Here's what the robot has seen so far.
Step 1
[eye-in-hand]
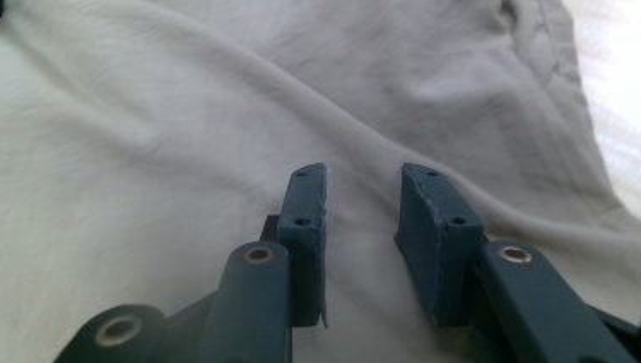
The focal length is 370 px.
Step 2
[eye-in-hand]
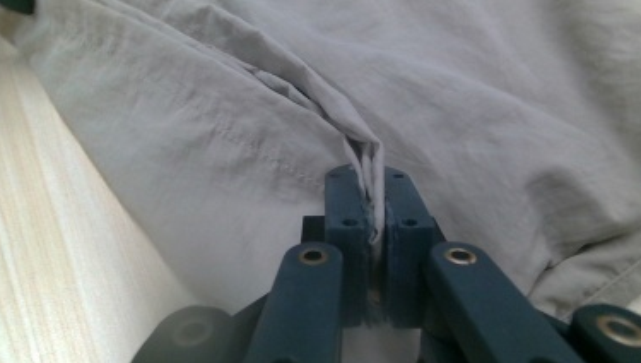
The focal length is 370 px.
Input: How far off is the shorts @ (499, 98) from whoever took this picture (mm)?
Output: 144 millimetres
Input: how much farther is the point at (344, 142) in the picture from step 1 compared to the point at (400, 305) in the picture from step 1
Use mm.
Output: 24 millimetres
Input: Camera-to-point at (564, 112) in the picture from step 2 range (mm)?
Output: 142 millimetres
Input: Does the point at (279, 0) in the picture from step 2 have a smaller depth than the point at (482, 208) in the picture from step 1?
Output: no
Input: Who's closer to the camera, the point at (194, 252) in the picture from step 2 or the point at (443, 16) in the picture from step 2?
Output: the point at (194, 252) in the picture from step 2
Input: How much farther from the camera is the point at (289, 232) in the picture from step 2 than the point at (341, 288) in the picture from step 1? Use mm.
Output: 34 millimetres
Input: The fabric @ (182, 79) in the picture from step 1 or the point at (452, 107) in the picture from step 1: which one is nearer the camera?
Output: the point at (452, 107) in the picture from step 1
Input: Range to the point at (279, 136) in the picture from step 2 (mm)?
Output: 146 millimetres
